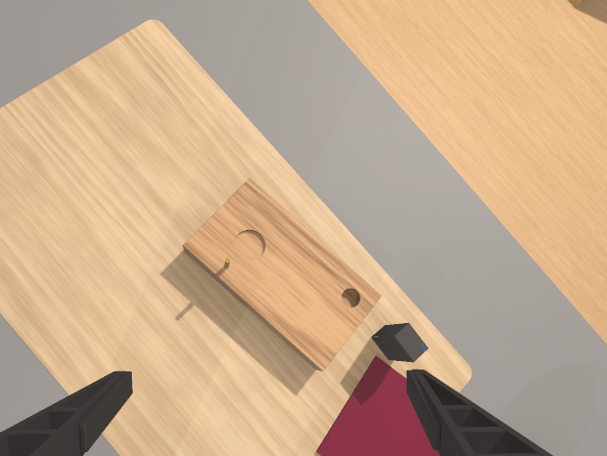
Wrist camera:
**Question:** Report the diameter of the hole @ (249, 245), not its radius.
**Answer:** 0.031 metres

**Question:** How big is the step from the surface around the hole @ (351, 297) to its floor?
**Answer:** 0.012 metres

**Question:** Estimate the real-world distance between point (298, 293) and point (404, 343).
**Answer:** 0.109 metres

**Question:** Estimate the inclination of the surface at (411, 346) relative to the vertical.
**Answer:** 90°

